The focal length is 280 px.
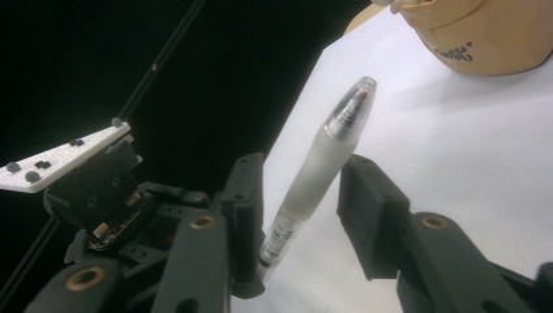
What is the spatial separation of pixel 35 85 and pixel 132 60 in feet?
1.149

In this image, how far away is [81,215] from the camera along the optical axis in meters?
0.169

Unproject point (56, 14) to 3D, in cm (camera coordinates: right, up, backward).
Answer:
(-83.7, 54.0, -107.4)

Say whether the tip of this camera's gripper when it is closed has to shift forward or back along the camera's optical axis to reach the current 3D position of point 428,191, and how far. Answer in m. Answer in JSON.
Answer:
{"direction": "forward", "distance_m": 0.079}

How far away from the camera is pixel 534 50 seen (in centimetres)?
16.1

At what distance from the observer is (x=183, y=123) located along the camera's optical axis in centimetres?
120.4

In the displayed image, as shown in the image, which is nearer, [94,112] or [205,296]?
[205,296]

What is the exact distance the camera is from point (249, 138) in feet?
4.227

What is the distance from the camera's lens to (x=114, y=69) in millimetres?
1132

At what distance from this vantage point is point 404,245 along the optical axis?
6.6 centimetres

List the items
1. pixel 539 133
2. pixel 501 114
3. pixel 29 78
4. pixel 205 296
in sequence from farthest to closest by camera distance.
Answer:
pixel 29 78
pixel 501 114
pixel 539 133
pixel 205 296

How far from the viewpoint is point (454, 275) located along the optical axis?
52 millimetres

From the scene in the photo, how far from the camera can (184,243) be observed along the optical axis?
0.060 m

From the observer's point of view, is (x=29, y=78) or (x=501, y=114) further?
(x=29, y=78)

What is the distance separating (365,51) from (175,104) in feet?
3.178

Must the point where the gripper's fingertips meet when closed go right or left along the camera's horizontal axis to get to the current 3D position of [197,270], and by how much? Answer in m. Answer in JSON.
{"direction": "left", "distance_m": 0.023}

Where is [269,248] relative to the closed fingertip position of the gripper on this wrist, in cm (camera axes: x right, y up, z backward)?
(-1.2, -3.2, -0.6)

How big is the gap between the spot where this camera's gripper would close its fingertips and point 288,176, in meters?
0.293

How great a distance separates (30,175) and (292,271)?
0.221m

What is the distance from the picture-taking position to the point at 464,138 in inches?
7.40

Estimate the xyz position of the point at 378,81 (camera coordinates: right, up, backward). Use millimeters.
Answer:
(119, 87, -327)

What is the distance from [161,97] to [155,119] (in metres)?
0.096

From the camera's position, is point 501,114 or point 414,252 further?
point 501,114

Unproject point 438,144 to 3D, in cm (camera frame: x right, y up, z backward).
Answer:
(11.8, 0.9, -20.5)

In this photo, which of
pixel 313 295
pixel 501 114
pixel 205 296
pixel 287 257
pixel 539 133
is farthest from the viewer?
pixel 287 257

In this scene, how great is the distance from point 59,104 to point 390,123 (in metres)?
1.246

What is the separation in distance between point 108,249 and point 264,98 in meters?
1.179
